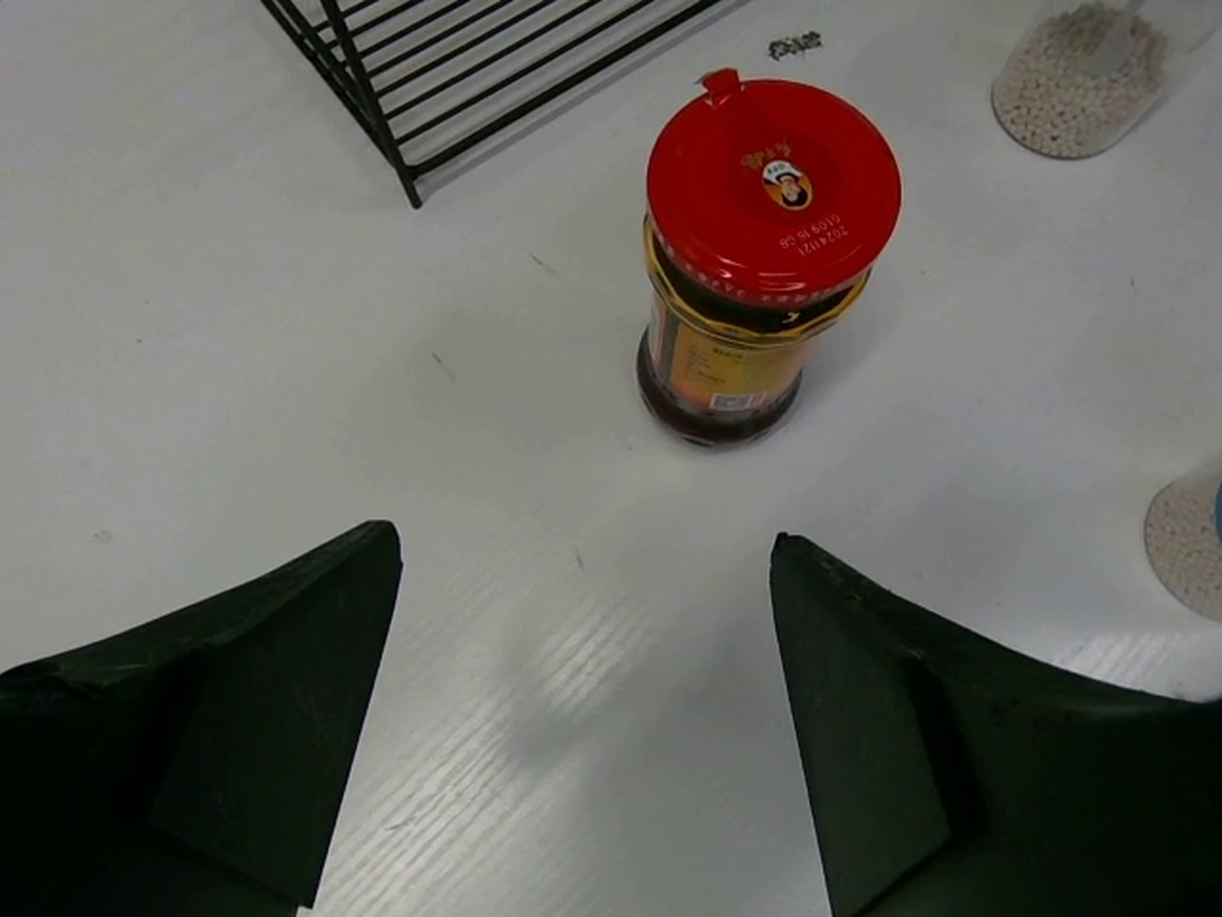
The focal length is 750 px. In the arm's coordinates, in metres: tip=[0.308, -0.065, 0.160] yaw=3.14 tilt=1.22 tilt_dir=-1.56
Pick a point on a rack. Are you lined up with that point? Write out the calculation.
Rack: pixel (434, 75)
Going straight down, the gripper lands at: (608, 635)
Error right in the image ~ -0.087 m
Error up in the image ~ 0.270 m
Image right, in the arm's axes = (cos(yaw), sin(yaw)) = (cos(3.14), sin(3.14)) = (-1.000, 0.002)
Image up, in the arm's axes = (-sin(yaw), cos(yaw)) = (-0.002, -1.000)
Move = error right * image right + error up * image up = -0.087 * (-1.000, 0.002) + 0.270 * (-0.002, -1.000) = (0.086, -0.270) m
Goal = tip + move = (0.308, -0.065) + (0.086, -0.270) = (0.394, -0.335) m
Distance to move = sqrt(0.086**2 + (-0.270)**2) = 0.283 m
Lined up (within 0.02 m)? 0.283 >= 0.02, so no
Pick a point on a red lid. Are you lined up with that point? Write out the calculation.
Red lid: pixel (774, 180)
Going straight down, the gripper lands at: (608, 635)
Error right in the image ~ 0.047 m
Error up in the image ~ 0.098 m
Image right, in the arm's axes = (cos(yaw), sin(yaw)) = (cos(3.14), sin(3.14)) = (-1.000, 0.002)
Image up, in the arm's axes = (-sin(yaw), cos(yaw)) = (-0.002, -1.000)
Move = error right * image right + error up * image up = 0.047 * (-1.000, 0.002) + 0.098 * (-0.002, -1.000) = (-0.047, -0.098) m
Goal = tip + move = (0.308, -0.065) + (-0.047, -0.098) = (0.261, -0.163) m
Distance to move = sqrt((-0.047)**2 + (-0.098)**2) = 0.109 m
Lined up (within 0.02 m)? 0.109 >= 0.02, so no
